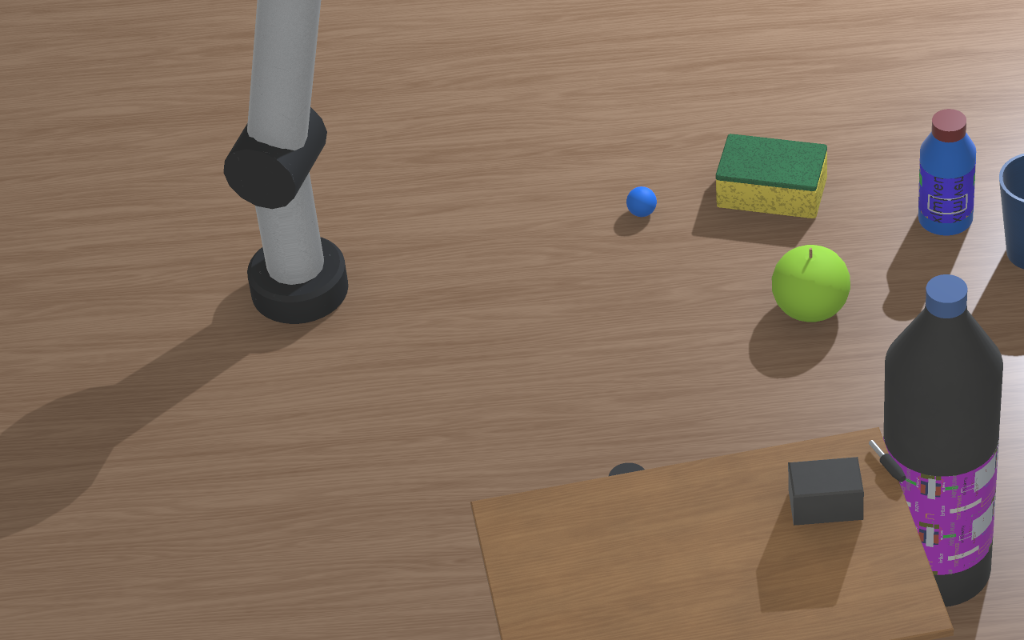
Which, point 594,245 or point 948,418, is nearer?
point 948,418

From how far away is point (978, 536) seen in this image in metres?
2.289

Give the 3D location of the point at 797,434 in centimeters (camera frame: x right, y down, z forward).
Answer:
(24.1, 9.6, 247.9)

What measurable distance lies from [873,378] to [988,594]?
0.255 m

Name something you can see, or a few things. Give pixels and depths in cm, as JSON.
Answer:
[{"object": "plug", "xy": [889, 463], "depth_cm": 202.0}, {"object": "bottle", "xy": [947, 434], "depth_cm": 219.4}]

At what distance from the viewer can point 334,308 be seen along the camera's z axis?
262.2 centimetres

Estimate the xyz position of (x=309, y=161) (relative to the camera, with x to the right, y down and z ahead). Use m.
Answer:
(-0.174, -0.136, 2.516)

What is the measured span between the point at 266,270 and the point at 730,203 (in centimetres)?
42.6

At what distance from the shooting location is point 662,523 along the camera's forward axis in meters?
2.007

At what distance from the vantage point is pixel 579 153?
275.4 cm

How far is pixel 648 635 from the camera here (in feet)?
6.361

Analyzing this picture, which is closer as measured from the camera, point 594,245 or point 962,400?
point 962,400

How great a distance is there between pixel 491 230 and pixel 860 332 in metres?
0.359

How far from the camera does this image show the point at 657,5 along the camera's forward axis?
290.1cm

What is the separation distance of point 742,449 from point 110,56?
82.4cm

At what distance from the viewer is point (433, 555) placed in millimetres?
2414

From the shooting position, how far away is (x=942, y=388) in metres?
2.168

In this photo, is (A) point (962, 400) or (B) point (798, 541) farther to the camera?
(A) point (962, 400)
